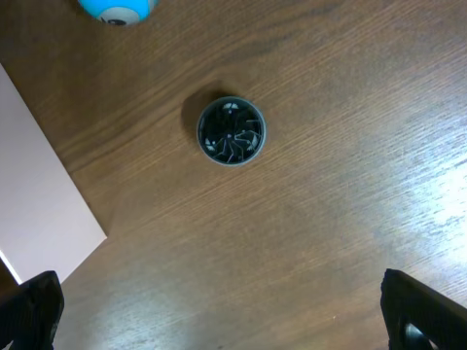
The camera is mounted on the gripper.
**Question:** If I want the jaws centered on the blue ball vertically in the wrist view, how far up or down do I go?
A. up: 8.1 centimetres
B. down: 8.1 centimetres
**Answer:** A.

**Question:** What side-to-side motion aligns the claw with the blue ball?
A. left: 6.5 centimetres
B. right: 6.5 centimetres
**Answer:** A.

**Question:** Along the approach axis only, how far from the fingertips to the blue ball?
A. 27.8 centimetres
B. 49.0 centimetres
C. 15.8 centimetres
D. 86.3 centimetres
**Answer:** C.

